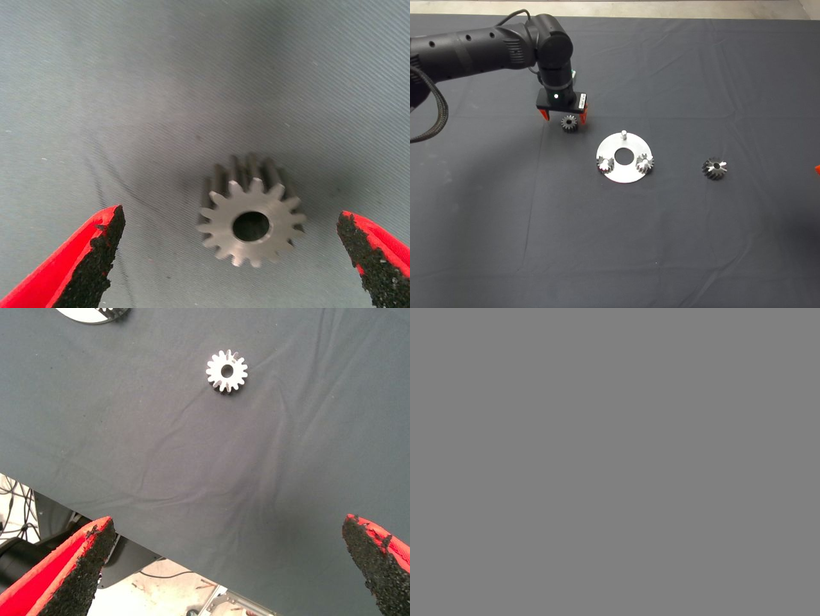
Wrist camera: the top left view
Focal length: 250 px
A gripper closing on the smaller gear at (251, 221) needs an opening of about 4.0 cm.
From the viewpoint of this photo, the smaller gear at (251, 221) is 10.7 cm away.
